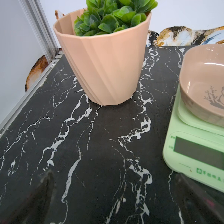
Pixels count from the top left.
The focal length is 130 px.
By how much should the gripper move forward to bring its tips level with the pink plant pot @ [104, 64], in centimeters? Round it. 10 centimeters.
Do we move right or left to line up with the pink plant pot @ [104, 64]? Left.
